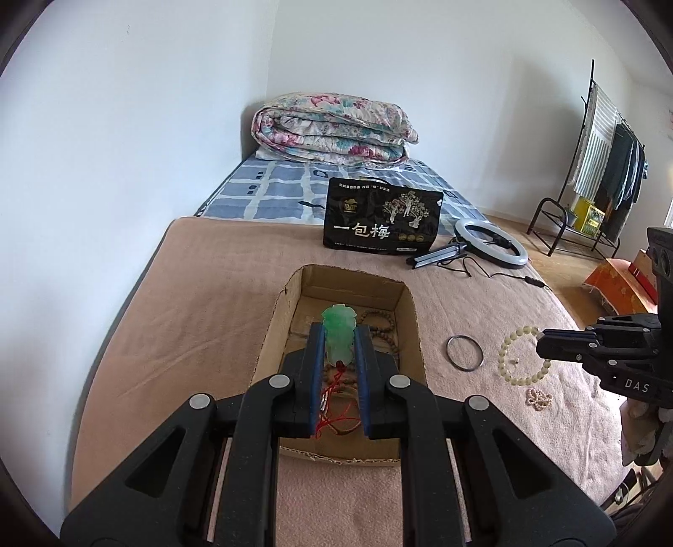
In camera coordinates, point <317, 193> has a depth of 77.8 centimeters.
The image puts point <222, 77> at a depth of 58.9 centimeters.
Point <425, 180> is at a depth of 116.9 centimeters.
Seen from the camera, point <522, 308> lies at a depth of 46.1 centimeters.
